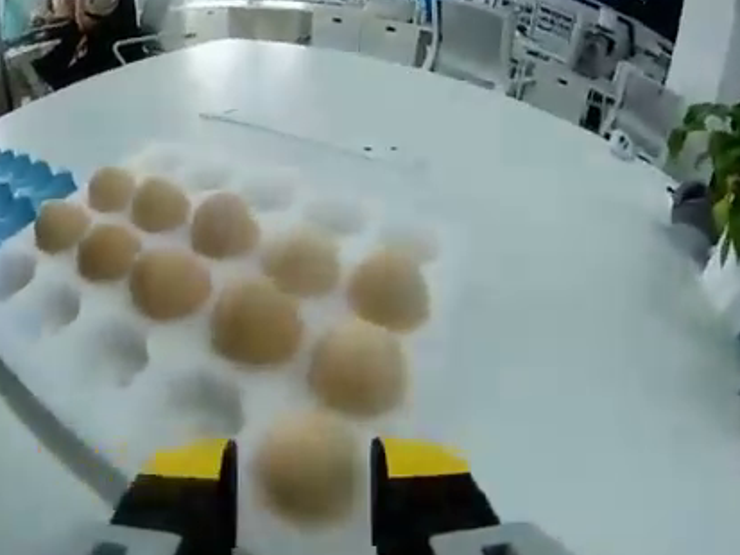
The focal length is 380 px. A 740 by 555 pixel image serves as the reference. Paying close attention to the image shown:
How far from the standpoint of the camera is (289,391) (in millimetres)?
152

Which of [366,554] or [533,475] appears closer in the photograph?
[366,554]

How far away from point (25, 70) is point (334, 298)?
234.7 centimetres

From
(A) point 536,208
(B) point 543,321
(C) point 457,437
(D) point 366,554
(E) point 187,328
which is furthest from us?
(A) point 536,208

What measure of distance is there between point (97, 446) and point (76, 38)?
2.393 meters

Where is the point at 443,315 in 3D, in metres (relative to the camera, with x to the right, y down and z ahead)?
(0.041, 0.021, 0.204)

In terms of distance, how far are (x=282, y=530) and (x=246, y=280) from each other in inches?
4.83

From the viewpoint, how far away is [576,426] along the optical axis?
19.9 cm

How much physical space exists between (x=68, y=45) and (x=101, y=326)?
232.8 cm

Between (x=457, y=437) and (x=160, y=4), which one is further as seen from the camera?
(x=160, y=4)

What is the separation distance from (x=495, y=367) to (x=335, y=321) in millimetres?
111

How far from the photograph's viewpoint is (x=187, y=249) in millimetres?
202

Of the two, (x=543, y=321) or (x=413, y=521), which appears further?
(x=543, y=321)

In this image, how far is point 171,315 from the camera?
0.164 meters

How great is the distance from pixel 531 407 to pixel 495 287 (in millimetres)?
101

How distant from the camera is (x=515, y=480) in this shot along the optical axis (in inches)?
6.69

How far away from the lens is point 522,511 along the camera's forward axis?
0.515 ft

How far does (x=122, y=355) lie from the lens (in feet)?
0.475

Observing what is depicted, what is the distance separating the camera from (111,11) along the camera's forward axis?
4.304ft

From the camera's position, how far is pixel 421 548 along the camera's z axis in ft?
0.196

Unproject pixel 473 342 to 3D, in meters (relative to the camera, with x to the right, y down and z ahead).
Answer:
(0.068, 0.042, 0.235)

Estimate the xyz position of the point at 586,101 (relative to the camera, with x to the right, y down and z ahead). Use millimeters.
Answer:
(1411, -1058, 1892)

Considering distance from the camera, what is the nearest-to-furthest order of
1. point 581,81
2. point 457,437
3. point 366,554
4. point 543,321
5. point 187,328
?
point 366,554, point 187,328, point 457,437, point 543,321, point 581,81
